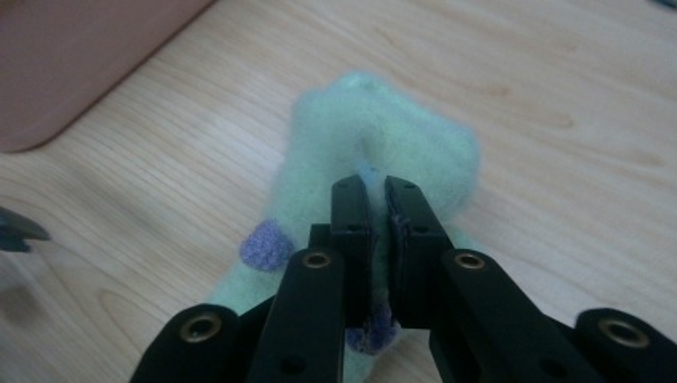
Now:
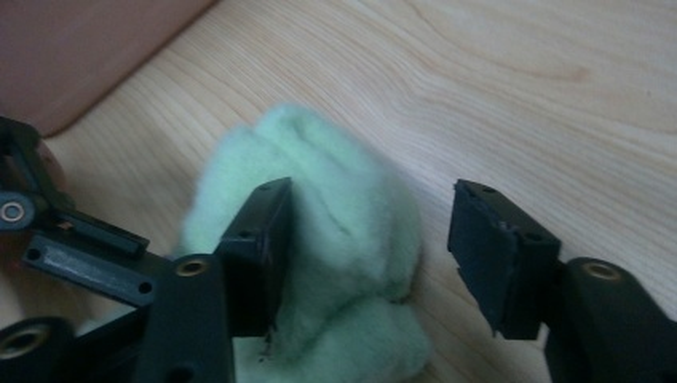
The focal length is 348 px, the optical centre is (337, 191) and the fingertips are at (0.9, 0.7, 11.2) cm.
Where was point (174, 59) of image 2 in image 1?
[165, 69]
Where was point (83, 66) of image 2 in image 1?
[79, 74]
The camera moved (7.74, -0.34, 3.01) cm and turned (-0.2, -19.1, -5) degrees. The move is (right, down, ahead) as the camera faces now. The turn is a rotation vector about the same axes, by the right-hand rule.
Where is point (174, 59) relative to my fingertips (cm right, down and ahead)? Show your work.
Match in image 1: (165, 69)
Lens distortion: small
With the camera's turn undone = (165, 69) rotated by (0.2, 19.1, 5) degrees = (303, 71)
Disparity in x = 303 - 174 = 129 px
Pixels from centre = 303 - 337 = -34 px
Depth = (focal length * move right - pixels from centre * move ahead) / disparity = (348 * 7.74 - (-34) * 3.01) / 129 = (2693.52 - (-102.34)) / 129 = 2795.86 / 129 = 21.7 cm
Right of the camera = (x - centre x) * depth / focal length = (174 - 337) * 21.7 / 348 = -10.2 cm
Down from the camera = (y - centre y) * depth / focal length = (59 - 191) * 21.7 / 348 = -8.2 cm
From the fingertips = (right, down, depth) - fingertips = (-10.2, -8.2, 21.7) - (0.9, 0.7, 11.2) = (-11.1, -8.9, 10.5) cm
Between the fingers? no
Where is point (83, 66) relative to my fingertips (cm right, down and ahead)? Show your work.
Match in image 1: (79, 74)
Lens distortion: small
With the camera's turn undone = (79, 74) rotated by (0.2, 19.1, 5) degrees = (236, 77)
Disparity in x = 236 - 83 = 153 px
Pixels from centre = 236 - 337 = -101 px
Depth = (focal length * move right - pixels from centre * move ahead) / disparity = (348 * 7.74 - (-101) * 3.01) / 153 = (2693.52 - (-304.01)) / 153 = 2997.53 / 153 = 19.6 cm
Right of the camera ≈ -14.5 cm
Down from the camera ≈ -7.1 cm
From the fingertips = (right, down, depth) - fingertips = (-14.5, -7.1, 19.6) - (0.9, 0.7, 11.2) = (-15.4, -7.8, 8.4) cm
Between the fingers? no
